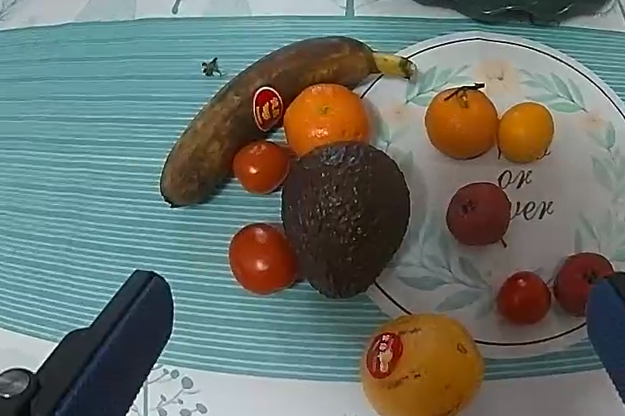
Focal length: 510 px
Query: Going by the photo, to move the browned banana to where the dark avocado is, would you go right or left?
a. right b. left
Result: a
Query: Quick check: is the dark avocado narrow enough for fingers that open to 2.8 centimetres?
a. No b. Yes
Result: a
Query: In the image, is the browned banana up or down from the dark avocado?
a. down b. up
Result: b
